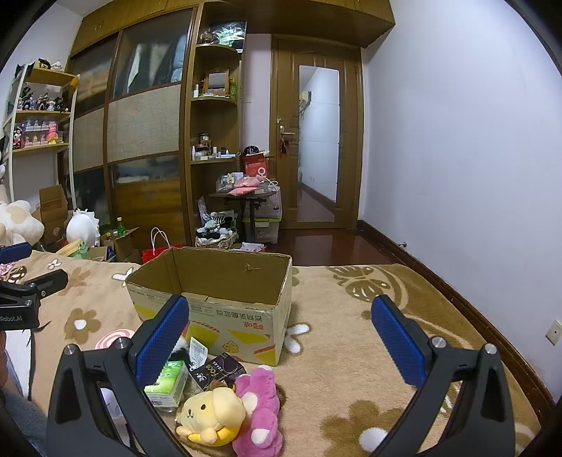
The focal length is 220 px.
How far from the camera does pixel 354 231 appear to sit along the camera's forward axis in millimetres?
2178

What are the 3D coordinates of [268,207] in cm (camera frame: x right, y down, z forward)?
(-8.5, -19.2, 160.7)

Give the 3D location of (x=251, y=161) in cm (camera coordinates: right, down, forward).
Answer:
(-23.6, -59.8, 171.2)

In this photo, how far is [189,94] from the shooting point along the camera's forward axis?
43.40 inches

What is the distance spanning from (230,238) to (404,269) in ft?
3.63

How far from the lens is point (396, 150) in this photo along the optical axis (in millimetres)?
1460

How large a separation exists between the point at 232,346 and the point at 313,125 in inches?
79.25

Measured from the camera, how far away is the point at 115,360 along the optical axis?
4.9 centimetres

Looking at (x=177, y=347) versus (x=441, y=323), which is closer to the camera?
(x=177, y=347)

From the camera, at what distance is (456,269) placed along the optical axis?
913 mm

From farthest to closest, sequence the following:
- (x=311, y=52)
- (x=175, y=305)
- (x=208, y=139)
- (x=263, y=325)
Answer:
(x=311, y=52) > (x=208, y=139) > (x=263, y=325) > (x=175, y=305)

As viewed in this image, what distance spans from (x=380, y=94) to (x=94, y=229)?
238.0 cm

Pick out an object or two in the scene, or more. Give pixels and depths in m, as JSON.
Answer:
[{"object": "cardboard box", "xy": [225, 295], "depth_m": 0.407}, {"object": "pink plush", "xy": [260, 404], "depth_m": 0.169}, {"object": "yellow plush", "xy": [211, 415], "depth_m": 0.134}]

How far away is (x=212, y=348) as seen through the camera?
271 mm

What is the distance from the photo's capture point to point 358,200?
2.10 meters

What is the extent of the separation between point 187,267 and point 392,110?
182.9 centimetres

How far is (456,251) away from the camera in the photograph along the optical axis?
921 millimetres

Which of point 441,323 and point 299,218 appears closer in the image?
point 441,323
